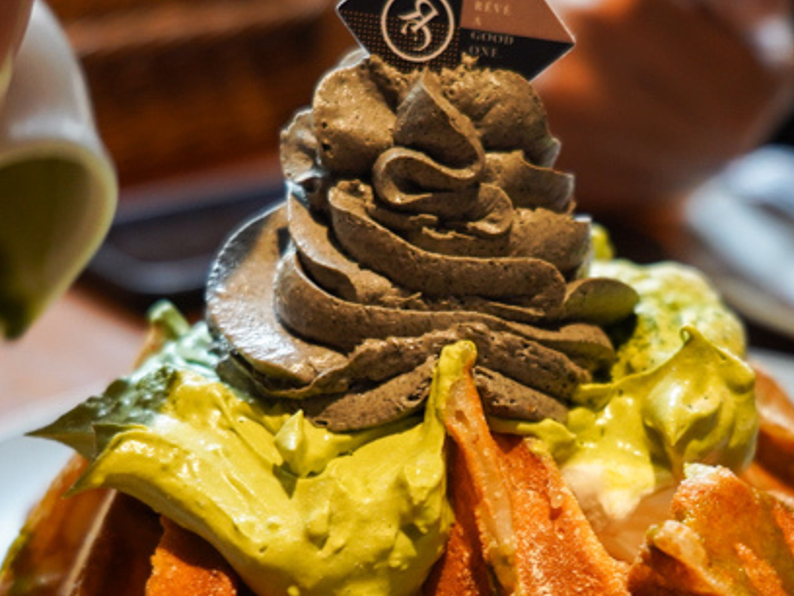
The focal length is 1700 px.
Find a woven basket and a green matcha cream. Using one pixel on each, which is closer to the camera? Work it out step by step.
Woven basket: at (199, 65), depth ≈ 55.2 cm
Green matcha cream: at (394, 476), depth ≈ 24.9 cm
Depths: 24.9 < 55.2
Closer to the camera: green matcha cream
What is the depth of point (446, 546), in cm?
25.3
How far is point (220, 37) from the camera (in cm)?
55.4
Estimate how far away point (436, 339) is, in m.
0.26
